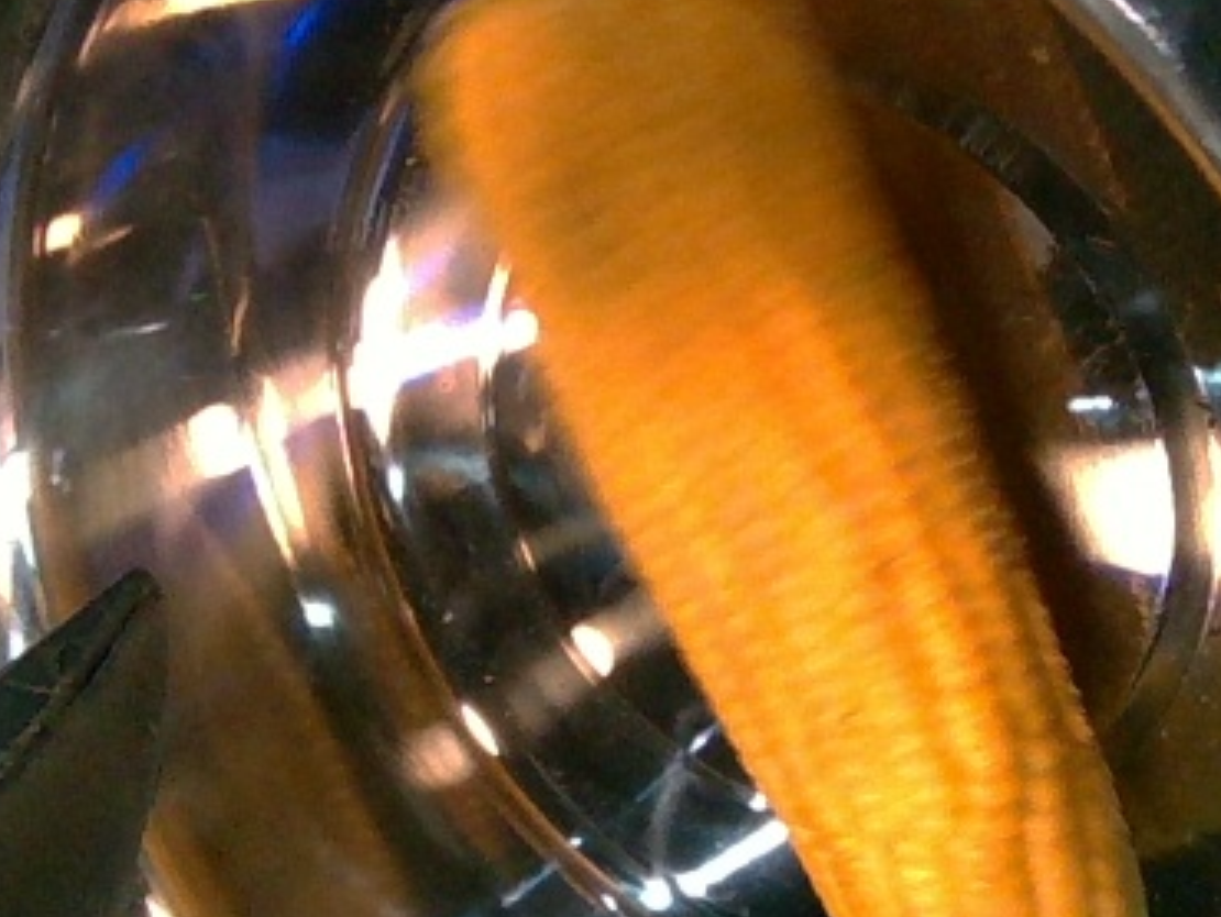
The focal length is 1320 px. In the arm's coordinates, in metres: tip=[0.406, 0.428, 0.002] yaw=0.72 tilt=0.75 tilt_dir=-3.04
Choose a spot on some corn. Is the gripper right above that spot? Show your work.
Corn: pixel (800, 519)
Where the gripper would land: (1091, 442)
Offset right in the picture ≈ -0.020 m
Offset up in the picture ≈ -0.005 m
Picture right, in the arm's axes = (cos(yaw), sin(yaw)) = (cos(0.72), sin(0.72)) = (0.752, 0.659)
Picture up, in the arm's axes = (-sin(yaw), cos(yaw)) = (-0.659, 0.752)
Move = offset right × picture right + offset up × picture up = -0.020 × (0.752, 0.659) + (-0.005) × (-0.659, 0.752) = (-0.012, -0.017) m
Target = tip + move = (0.406, 0.428) + (-0.012, -0.017) = (0.394, 0.411) m
Length of the move = √((-0.012)² + (-0.017)²) = 0.021 m
Lined up (within 0.02 m)? 0.021 ≥ 0.02, so no
